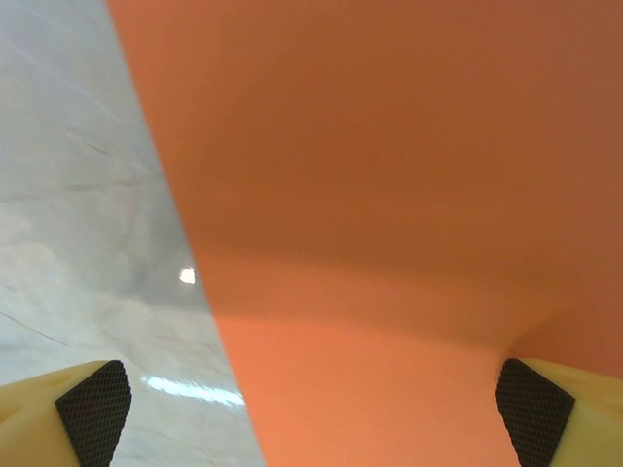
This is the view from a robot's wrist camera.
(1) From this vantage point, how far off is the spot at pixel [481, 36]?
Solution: 7.2 cm.
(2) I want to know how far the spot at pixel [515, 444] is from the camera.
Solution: 8.7 cm.
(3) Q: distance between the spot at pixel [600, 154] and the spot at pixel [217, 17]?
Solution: 8.3 cm.
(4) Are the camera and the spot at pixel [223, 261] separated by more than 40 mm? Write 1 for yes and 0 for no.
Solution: 1
